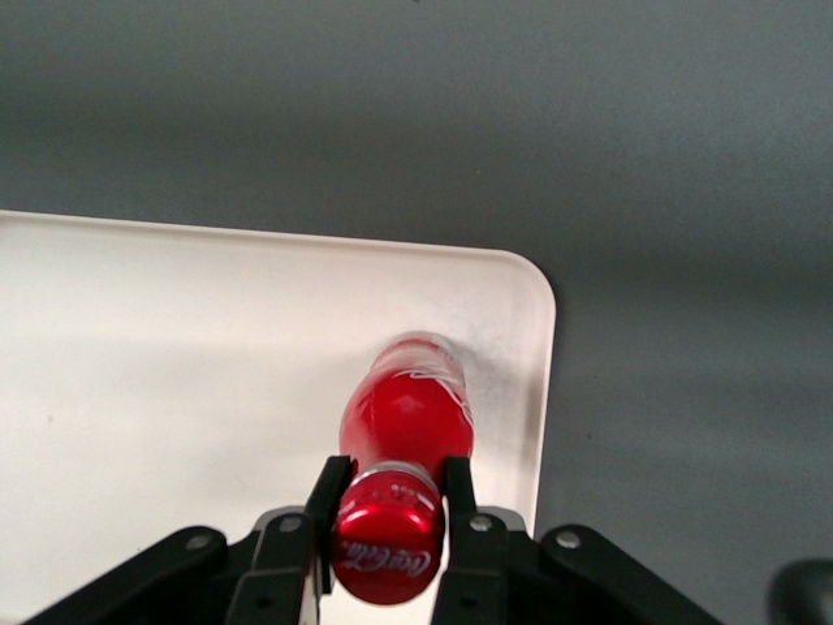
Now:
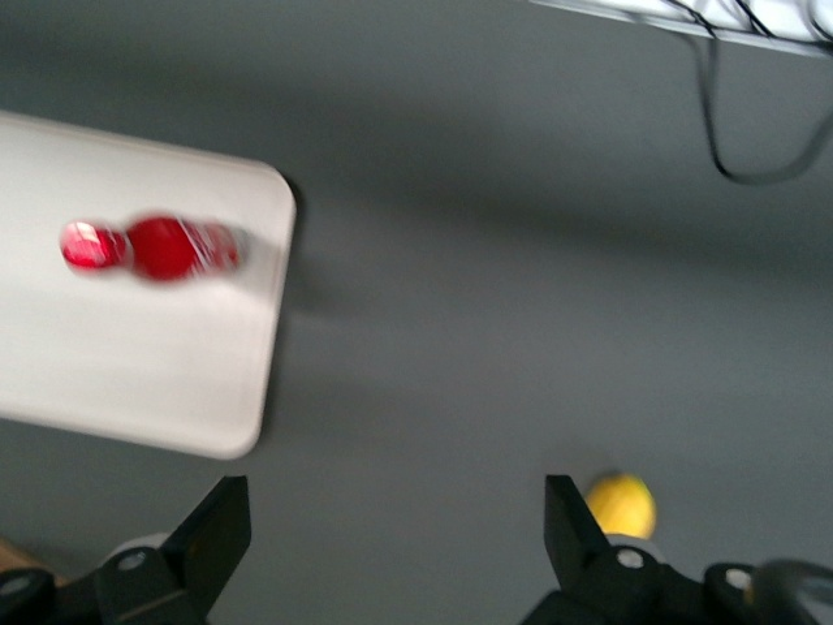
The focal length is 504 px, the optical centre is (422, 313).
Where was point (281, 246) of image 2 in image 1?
[533, 361]
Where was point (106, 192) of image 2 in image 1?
[270, 307]
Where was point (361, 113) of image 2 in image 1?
[634, 152]
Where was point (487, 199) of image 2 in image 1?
out of view
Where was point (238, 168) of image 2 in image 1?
[460, 252]
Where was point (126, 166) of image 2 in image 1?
[297, 267]
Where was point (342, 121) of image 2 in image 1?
[608, 166]
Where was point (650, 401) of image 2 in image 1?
out of view
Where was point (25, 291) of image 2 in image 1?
[165, 461]
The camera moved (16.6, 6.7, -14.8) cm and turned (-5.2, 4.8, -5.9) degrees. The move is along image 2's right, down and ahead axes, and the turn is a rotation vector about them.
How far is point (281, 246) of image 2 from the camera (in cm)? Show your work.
Match in image 1: (533, 361)
Lens distortion: small
Without the rotation = (533, 361) rotated by (5.2, -4.8, 5.9) degrees = (486, 324)
Shift in x = 486 - 281 = 205 px
Pixels from centre = 486 - 422 = 64 px
Depth = (focal length * move right - pixels from centre * move ahead) / shift = (504 * 16.6 - 64 * (-14.8)) / 205 = (8366.4 - (-947.2)) / 205 = 9313.6 / 205 = 45.4 cm
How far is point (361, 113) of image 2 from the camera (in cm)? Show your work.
Match in image 1: (634, 152)
Lens distortion: small
Without the rotation = (634, 152) rotated by (5.2, -4.8, 5.9) degrees = (609, 127)
Shift in x = 609 - 361 = 248 px
Pixels from centre = 609 - 422 = 187 px
Depth = (focal length * move right - pixels from centre * move ahead) / shift = (504 * 16.6 - 187 * (-14.8)) / 248 = (8366.4 - (-2767.6)) / 248 = 11134 / 248 = 44.9 cm
